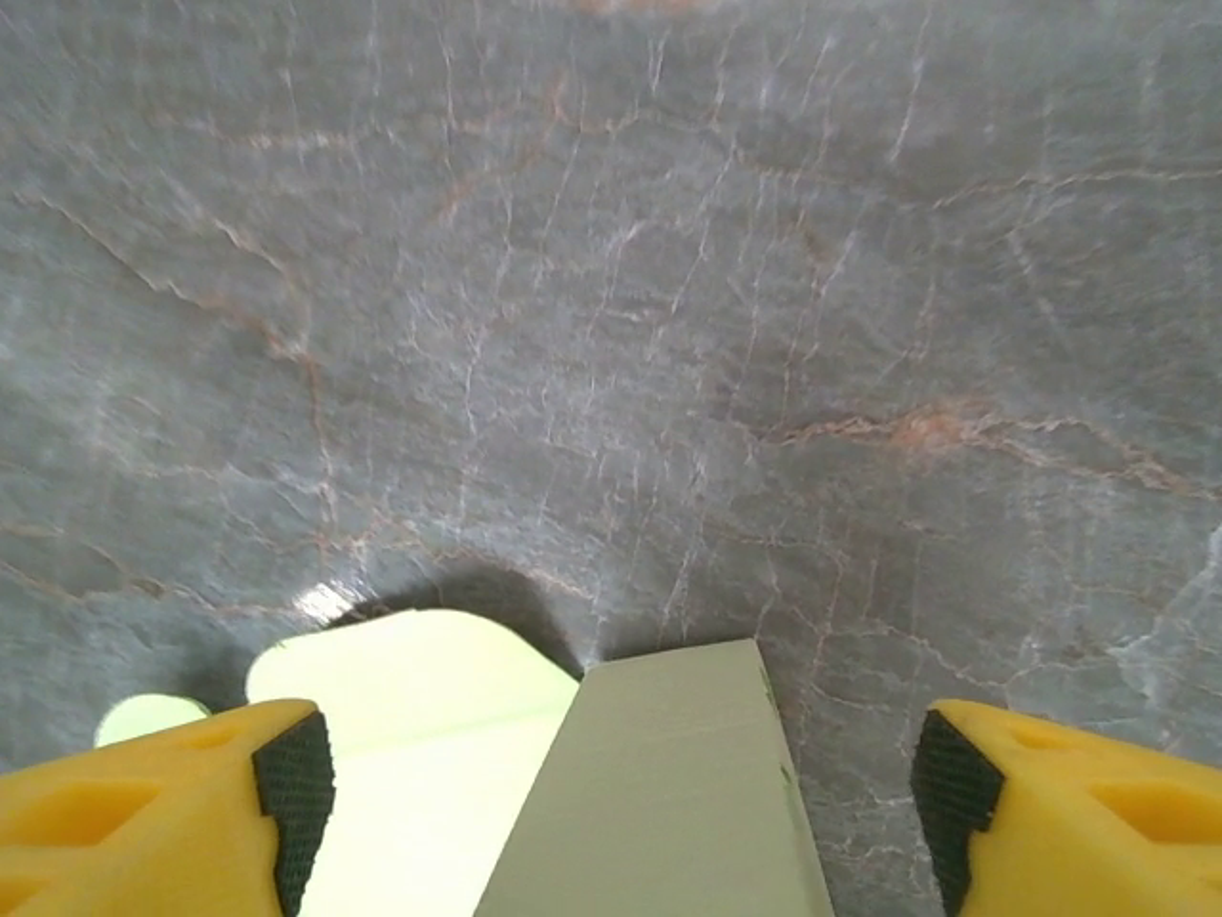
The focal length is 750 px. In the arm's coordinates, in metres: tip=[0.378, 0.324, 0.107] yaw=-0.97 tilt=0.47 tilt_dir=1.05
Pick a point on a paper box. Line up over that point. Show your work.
Paper box: pixel (669, 784)
Spot straight below the gripper: (698, 589)
Error right in the image ≈ 0.003 m
Error up in the image ≈ -0.014 m
Image right, in the arm's axes = (cos(yaw), sin(yaw)) = (cos(-0.97), sin(-0.97)) = (0.565, -0.825)
Image up, in the arm's axes = (-sin(yaw), cos(yaw)) = (0.825, 0.565)
Move = error right × image right + error up × image up = 0.003 × (0.565, -0.825) + (-0.014) × (0.825, 0.565) = (-0.010, -0.010) m
Target = tip + move = (0.378, 0.324) + (-0.010, -0.010) = (0.368, 0.314) m
Length of the move = √((-0.010)² + (-0.010)²) = 0.014 m
Lined up before moving (within 0.02 m)? 0.014 < 0.02, so yes
